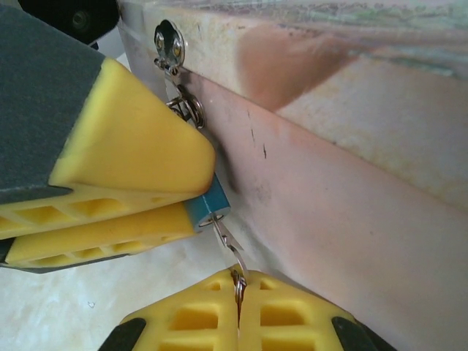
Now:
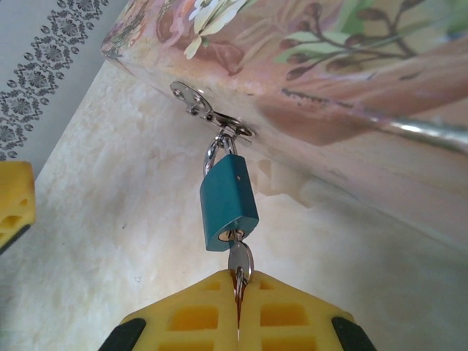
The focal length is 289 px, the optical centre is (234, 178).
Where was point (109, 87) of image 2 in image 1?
hidden
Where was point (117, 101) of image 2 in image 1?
hidden
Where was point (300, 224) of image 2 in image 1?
hidden
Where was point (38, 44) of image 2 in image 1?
hidden
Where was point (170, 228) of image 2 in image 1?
[139, 259]
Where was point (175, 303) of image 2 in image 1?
on the gripper
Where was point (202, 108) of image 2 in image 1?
moved
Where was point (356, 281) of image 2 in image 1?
hidden
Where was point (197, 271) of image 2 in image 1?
hidden
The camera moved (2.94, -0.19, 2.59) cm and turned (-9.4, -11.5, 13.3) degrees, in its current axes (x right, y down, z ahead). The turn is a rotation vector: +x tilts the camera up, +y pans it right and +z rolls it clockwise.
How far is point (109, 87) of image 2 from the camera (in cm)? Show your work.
Same point in image 1: hidden, so can't triangulate
Estimated depth: about 44.8 cm
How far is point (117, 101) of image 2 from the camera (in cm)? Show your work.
Same point in image 1: hidden, so can't triangulate
Estimated depth: about 39.3 cm
